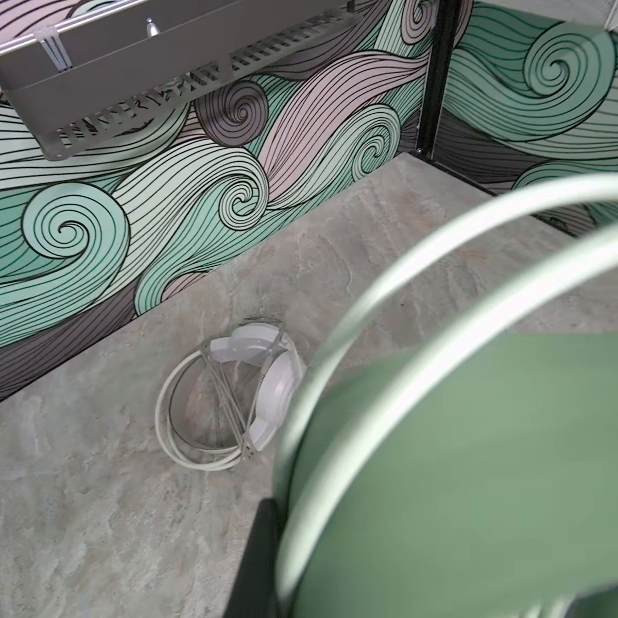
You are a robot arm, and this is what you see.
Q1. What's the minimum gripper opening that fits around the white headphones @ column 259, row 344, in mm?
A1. Approx. 234 mm.

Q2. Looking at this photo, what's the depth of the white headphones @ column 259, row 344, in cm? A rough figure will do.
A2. Approx. 48 cm.

